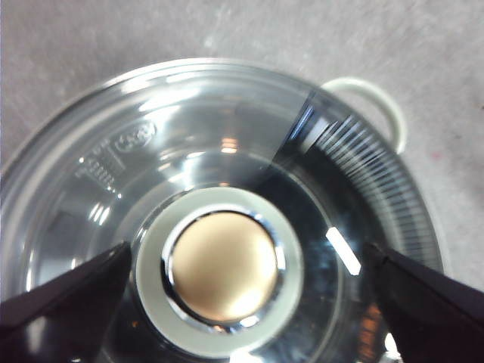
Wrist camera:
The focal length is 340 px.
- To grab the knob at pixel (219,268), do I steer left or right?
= left
